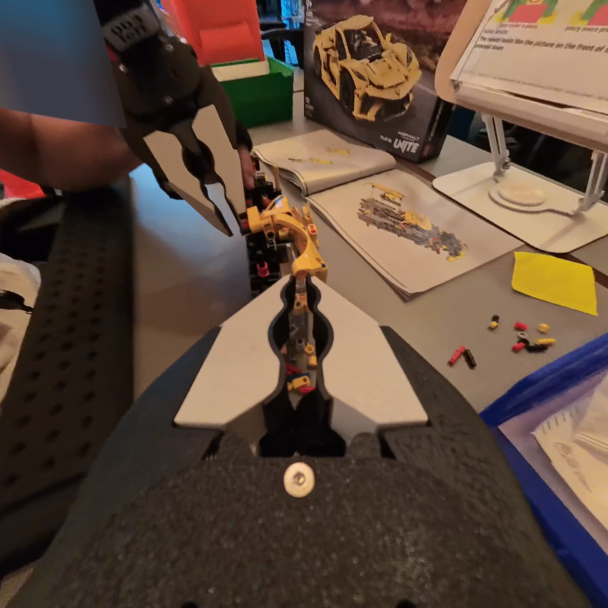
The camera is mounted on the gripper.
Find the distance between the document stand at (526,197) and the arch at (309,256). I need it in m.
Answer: 0.423m
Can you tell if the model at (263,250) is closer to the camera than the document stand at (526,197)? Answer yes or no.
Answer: yes
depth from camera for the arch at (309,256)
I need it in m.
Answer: 0.158m
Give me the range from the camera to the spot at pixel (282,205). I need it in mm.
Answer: 188mm
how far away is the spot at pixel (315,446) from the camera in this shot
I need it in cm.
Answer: 20.1cm
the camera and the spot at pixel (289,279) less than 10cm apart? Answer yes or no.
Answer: no
